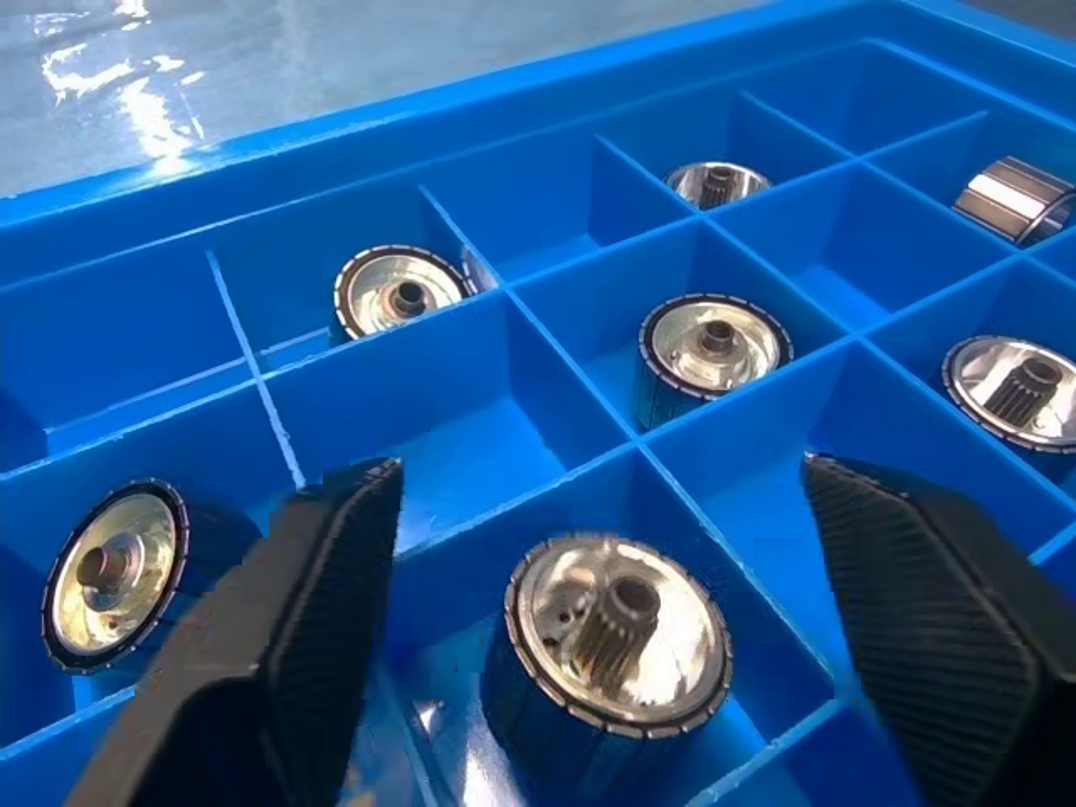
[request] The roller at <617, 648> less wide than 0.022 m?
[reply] no
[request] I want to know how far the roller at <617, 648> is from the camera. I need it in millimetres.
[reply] Looks like 99 mm.
